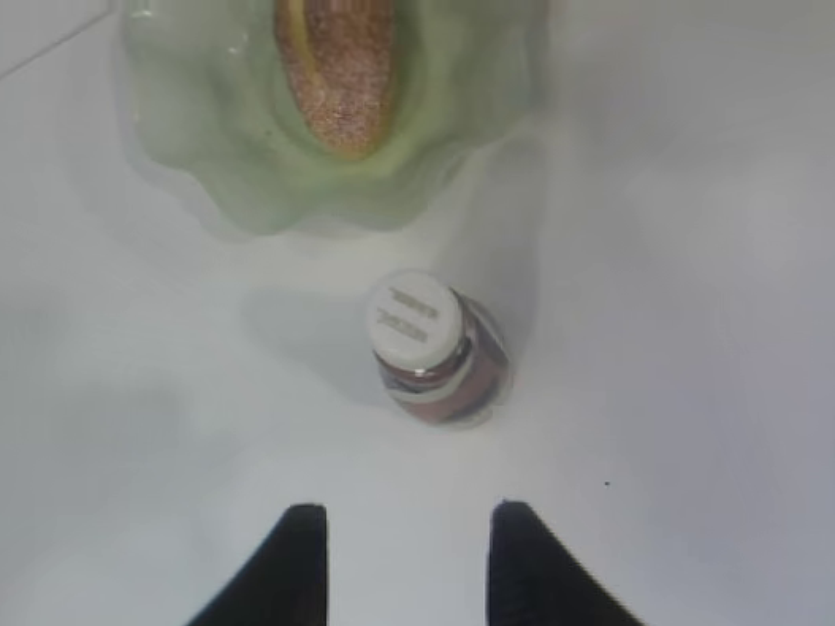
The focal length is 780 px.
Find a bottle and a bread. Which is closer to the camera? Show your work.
Bottle: at (439, 344), depth ≈ 25.3 cm
Bread: at (336, 43), depth ≈ 38.3 cm
Depths: 25.3 < 38.3
Closer: bottle
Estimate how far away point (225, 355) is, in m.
0.44
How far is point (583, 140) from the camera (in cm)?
42.0
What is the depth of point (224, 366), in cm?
43.8
